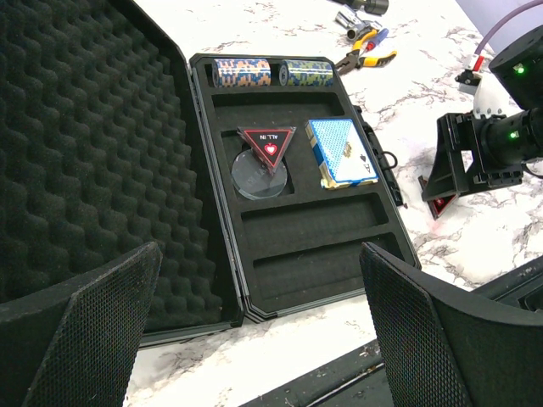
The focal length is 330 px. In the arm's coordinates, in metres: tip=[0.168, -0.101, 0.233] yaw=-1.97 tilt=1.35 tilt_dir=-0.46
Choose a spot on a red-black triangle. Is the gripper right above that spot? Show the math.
Red-black triangle: pixel (270, 143)
Where the gripper would land: (216, 311)
Error right in the picture ~ 0.046 m
Error up in the picture ~ 0.188 m
Picture right, in the arm's axes = (cos(yaw), sin(yaw)) = (cos(-1.97), sin(-1.97)) = (-0.389, -0.921)
Picture up, in the arm's axes = (-sin(yaw), cos(yaw)) = (0.921, -0.389)
Move = error right * picture right + error up * picture up = 0.046 * (-0.389, -0.921) + 0.188 * (0.921, -0.389) = (0.155, -0.115) m
Goal = tip + move = (0.168, -0.101) + (0.155, -0.115) = (0.323, -0.216) m
Distance to move = sqrt(0.155**2 + (-0.115)**2) = 0.193 m
Lined up (within 0.02 m)? 0.193 >= 0.02, so no
